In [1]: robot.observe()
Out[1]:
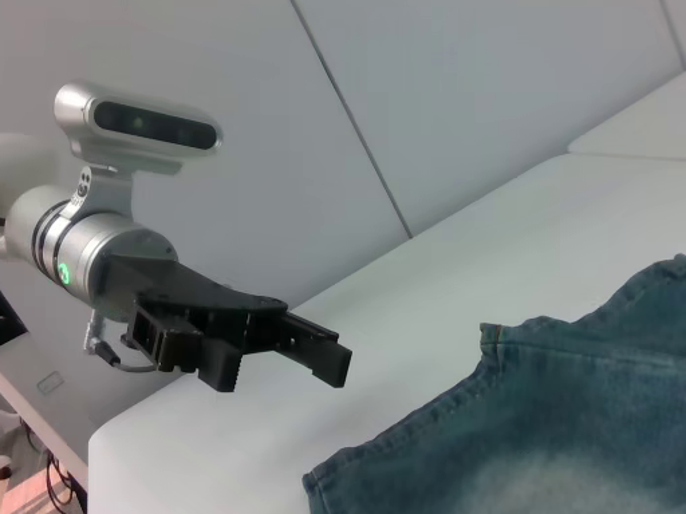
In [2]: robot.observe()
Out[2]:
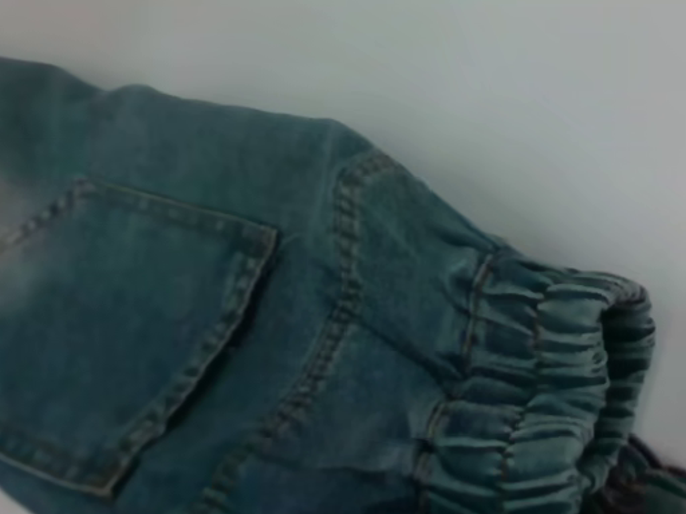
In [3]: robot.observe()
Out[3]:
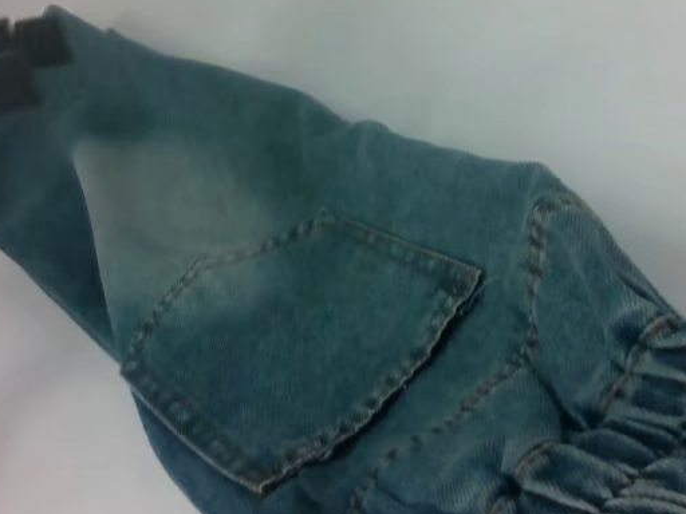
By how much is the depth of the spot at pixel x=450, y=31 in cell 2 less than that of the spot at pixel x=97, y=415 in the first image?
49.9 cm

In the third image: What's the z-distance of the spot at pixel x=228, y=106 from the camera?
roughly 42.3 cm

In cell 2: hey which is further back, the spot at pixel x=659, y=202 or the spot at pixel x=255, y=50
the spot at pixel x=255, y=50

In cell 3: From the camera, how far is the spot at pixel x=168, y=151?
roughly 42.7 cm

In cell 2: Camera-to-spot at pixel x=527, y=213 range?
roughly 30.0 cm

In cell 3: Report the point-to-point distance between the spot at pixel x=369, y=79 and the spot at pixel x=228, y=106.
roughly 7.5 cm

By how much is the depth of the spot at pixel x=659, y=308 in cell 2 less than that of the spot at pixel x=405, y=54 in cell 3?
14.2 cm

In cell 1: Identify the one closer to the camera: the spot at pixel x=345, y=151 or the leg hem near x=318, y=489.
the leg hem near x=318, y=489

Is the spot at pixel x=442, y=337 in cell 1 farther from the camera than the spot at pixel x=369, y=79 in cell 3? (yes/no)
yes

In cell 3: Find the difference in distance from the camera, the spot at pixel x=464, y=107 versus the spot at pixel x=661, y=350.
roughly 12.1 cm

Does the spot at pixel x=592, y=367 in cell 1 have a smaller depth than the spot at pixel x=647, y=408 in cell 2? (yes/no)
no

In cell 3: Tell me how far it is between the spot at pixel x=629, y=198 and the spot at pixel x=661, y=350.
roughly 8.4 cm

